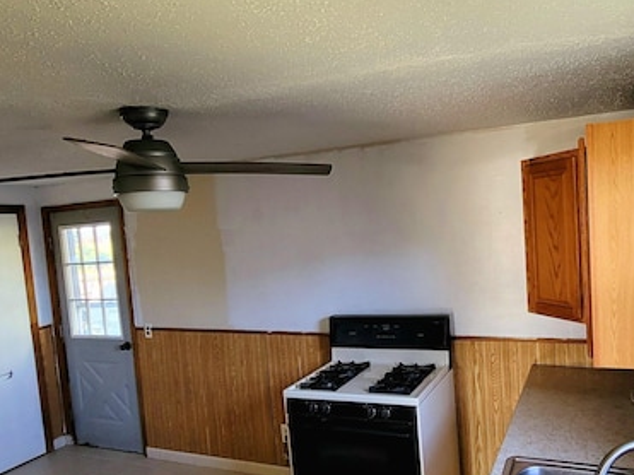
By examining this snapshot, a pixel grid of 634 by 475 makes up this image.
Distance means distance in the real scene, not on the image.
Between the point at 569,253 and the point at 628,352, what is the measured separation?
49 cm

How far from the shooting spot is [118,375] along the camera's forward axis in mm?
4598

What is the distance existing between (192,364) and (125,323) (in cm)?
77

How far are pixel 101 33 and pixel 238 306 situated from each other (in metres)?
2.75

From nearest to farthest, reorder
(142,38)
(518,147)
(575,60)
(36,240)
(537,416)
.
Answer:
(142,38)
(575,60)
(537,416)
(518,147)
(36,240)

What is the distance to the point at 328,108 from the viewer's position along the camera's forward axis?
86.2 inches

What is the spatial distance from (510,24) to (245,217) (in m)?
2.74

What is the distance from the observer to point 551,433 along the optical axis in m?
1.91

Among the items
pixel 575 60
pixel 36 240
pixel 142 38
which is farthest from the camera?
pixel 36 240

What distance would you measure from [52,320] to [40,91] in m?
3.57

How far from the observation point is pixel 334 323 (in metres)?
3.43

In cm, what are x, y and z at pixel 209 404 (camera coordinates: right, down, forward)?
(-81, 129, 407)

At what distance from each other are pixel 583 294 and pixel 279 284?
2.39 metres

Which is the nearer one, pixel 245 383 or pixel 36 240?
pixel 245 383

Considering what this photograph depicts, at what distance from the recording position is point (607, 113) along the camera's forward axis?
258cm

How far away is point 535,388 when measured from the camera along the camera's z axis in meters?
2.45

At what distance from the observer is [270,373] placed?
3.78 m

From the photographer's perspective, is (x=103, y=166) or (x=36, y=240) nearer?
(x=103, y=166)

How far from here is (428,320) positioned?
10.2 feet

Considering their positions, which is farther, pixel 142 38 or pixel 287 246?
pixel 287 246

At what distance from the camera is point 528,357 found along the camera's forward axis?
113 inches

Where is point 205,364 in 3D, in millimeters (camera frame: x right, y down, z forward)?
(-831, 986, 4072)

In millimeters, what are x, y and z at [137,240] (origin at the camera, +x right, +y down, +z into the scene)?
(-1394, 30, 4344)
